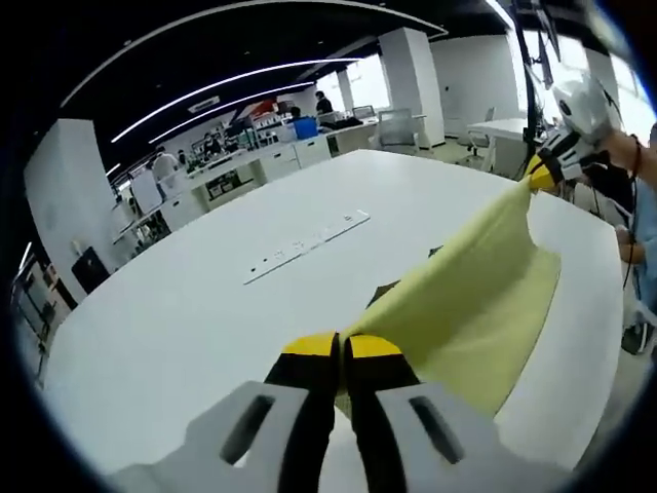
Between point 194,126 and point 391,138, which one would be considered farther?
point 194,126

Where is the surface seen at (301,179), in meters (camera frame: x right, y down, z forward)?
(-0.148, -0.249, 0.833)

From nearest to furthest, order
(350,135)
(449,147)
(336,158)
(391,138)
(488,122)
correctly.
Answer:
(336,158) < (488,122) < (391,138) < (350,135) < (449,147)

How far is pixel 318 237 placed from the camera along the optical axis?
44.1 centimetres

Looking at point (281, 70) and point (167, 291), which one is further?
point (281, 70)

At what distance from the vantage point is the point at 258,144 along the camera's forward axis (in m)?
4.952

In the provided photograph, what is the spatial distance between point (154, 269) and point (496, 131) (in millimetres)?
2446

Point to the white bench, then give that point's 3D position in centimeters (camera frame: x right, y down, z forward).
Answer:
(195, 318), at (-25.7, 13.9, 31.1)

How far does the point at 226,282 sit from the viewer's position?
381 mm

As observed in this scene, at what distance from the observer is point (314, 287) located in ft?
1.079

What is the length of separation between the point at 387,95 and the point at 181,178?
16.485 feet

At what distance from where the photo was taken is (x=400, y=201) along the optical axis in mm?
499

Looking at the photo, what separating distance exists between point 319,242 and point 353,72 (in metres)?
6.698

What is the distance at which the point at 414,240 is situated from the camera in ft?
1.206

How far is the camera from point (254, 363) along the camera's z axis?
23.0 centimetres

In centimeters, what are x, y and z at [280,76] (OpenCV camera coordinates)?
(-179.2, -513.8, 513.4)

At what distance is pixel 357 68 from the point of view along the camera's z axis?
4719mm

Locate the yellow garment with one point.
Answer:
(467, 307)

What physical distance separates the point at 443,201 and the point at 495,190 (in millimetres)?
176
